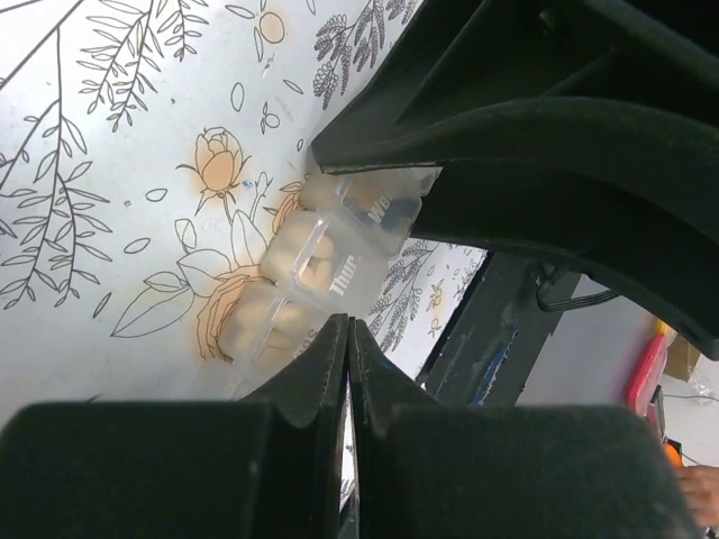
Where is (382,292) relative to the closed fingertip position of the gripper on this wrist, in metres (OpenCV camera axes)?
(0.016, -0.009, 0.051)

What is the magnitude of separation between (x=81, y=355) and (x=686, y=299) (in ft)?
0.53

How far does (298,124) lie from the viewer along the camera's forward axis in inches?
6.01

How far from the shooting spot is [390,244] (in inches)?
6.39

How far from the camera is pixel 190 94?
12.6 cm

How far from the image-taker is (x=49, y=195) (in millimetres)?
108

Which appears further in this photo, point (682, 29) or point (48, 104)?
point (48, 104)

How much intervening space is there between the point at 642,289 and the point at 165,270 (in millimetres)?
135

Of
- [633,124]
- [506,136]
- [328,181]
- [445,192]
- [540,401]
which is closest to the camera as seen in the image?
[633,124]

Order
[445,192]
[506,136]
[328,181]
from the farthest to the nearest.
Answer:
[445,192]
[328,181]
[506,136]

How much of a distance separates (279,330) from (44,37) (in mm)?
97

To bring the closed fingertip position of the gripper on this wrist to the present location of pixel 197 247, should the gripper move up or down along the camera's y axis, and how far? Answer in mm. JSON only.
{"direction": "up", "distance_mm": 26}

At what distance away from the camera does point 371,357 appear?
103mm

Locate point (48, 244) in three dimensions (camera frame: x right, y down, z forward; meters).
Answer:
(-0.076, -0.007, 0.110)

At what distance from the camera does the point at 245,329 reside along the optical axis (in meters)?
0.14

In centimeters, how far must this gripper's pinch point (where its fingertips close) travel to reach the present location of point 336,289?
1.3

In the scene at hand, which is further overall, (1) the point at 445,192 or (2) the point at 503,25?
(1) the point at 445,192

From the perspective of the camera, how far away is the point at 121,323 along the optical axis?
0.13m

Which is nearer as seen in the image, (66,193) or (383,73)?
(66,193)

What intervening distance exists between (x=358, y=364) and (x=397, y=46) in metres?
0.10

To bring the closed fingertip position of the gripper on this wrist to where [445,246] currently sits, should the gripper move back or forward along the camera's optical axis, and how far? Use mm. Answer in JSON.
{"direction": "forward", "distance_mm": 78}

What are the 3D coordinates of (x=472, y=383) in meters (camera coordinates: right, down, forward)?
(0.078, 0.070, 0.282)

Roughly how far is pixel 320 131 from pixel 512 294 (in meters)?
0.20

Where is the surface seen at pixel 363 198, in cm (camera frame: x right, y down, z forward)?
(0.4, -2.6, 15.0)

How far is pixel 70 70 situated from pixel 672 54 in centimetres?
12.5

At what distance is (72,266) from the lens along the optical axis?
0.375 feet

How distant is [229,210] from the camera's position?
0.14 m
